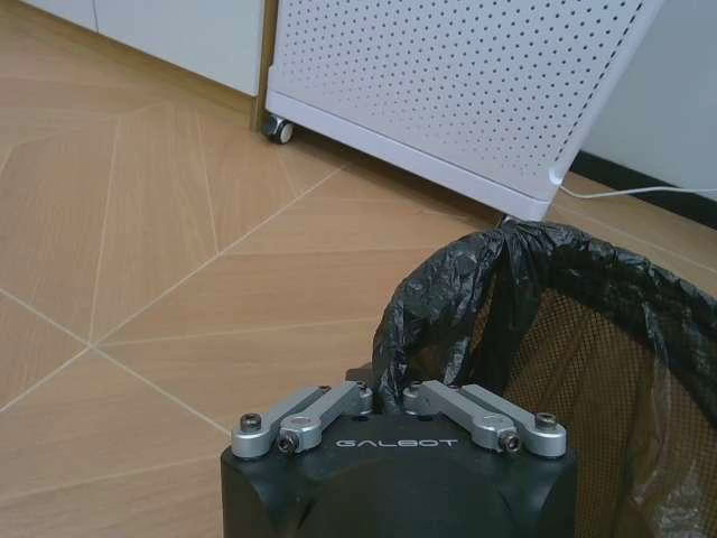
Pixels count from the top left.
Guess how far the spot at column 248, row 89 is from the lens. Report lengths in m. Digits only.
0.833
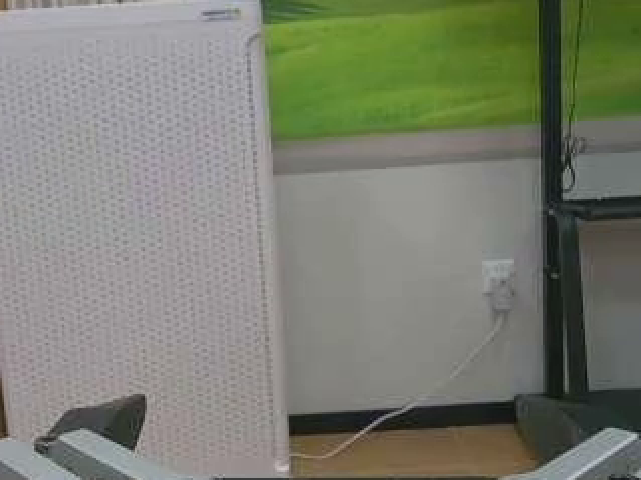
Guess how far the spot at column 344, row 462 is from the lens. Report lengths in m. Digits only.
1.903
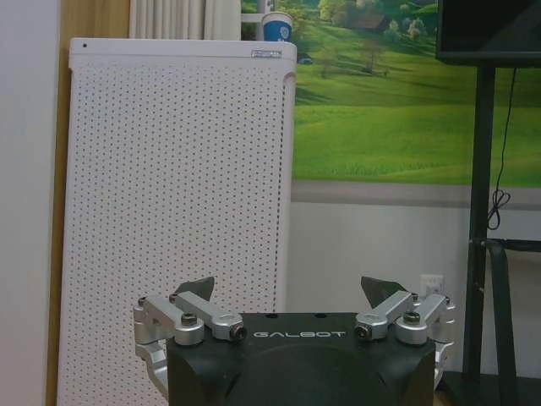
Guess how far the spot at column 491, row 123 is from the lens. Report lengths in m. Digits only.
1.105
